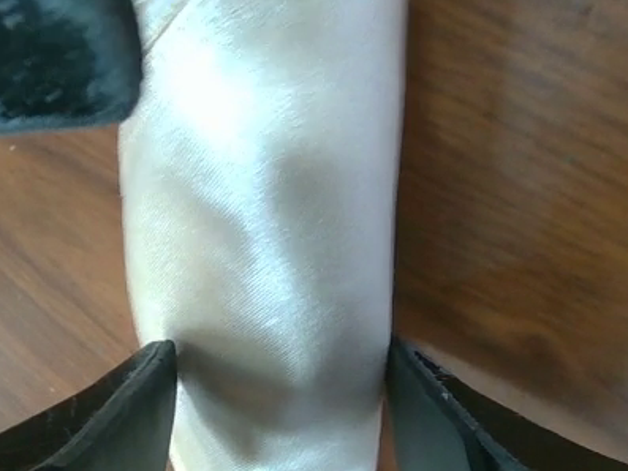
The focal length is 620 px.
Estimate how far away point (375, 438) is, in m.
0.156
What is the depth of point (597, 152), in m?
0.118
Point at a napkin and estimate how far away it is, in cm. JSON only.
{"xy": [272, 206], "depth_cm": 12.2}
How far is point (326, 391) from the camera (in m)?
0.137
